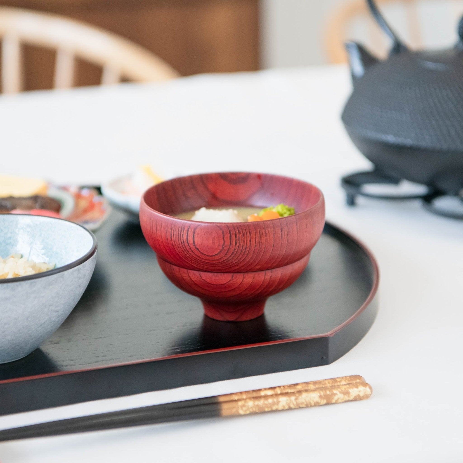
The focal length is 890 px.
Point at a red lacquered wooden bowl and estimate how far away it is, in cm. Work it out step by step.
Location: (231, 246)
Endpoints: (144, 235), (316, 240)
Size in pixels = sqrt((316 - 144)^2 + (240 - 235)^2) = 172 px
Actual size: about 10.9 cm
Distance from the camera = focal length * actual size / size in pixels = 890 * 10.9 / 172 = 56.4 cm
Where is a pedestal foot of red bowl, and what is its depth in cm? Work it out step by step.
Location: (234, 310)
Endpoints: (204, 310), (263, 310)
Size in pixels = 263 - 204 = 59 px
Actual size: about 3.9 cm
Distance from the camera = focal length * actual size / size in pixels = 890 * 3.9 / 59 = 58.8 cm
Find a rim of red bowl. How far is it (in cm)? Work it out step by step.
Location: (233, 223)
Endpoints: (141, 201), (323, 198)
Size in pixels = sqrt((323 - 141)^2 + (201 - 198)^2) = 182 px
Actual size: about 11.9 cm
Distance from the camera = focal length * actual size / size in pixels = 890 * 11.9 / 182 = 58.2 cm
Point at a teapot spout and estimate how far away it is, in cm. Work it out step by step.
Location: (359, 60)
Endpoints: (355, 42), (361, 78)
Size in pixels = sqrt((361 - 355)^2 + (78 - 42)^2) = 36 px
Actual size: about 3.3 cm
Distance from the camera = focal length * actual size / size in pixels = 890 * 3.3 / 36 = 81.6 cm
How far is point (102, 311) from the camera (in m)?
0.597
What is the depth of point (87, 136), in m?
1.059
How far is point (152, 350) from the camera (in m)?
0.547
